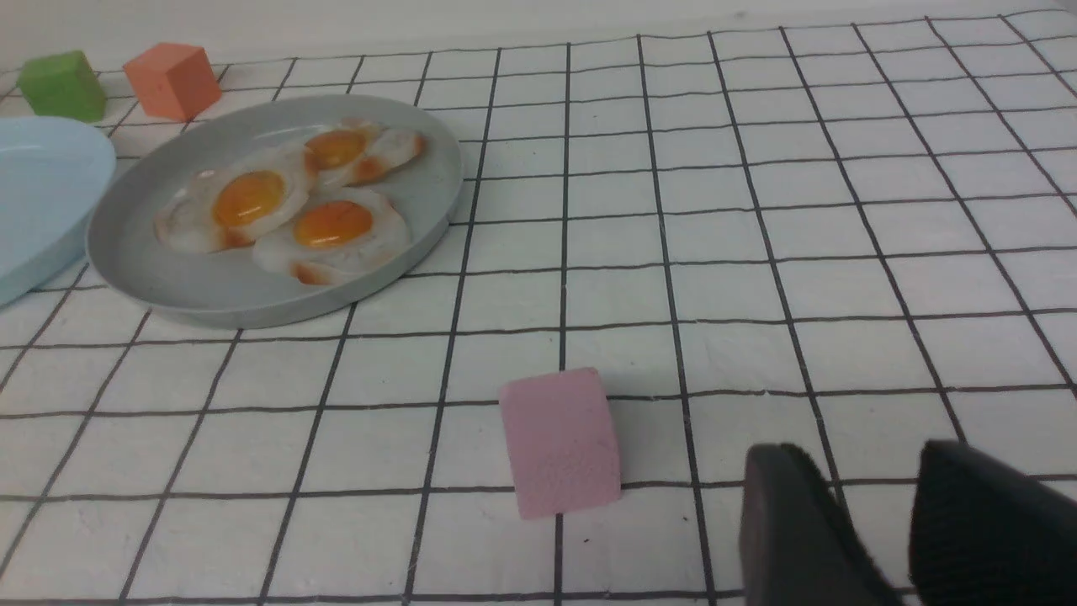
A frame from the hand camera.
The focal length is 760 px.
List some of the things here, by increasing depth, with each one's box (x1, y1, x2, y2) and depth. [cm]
pink block: [499, 368, 621, 519], 24.1 cm
gray plate: [87, 95, 464, 328], 35.7 cm
fried egg: [252, 189, 410, 285], 36.7 cm
fried egg: [154, 145, 317, 253], 38.7 cm
fried egg: [348, 128, 426, 185], 41.6 cm
fried egg: [305, 118, 385, 191], 42.1 cm
light blue plate: [0, 117, 116, 306], 44.5 cm
orange block: [124, 43, 222, 121], 47.3 cm
green block: [18, 50, 106, 122], 47.7 cm

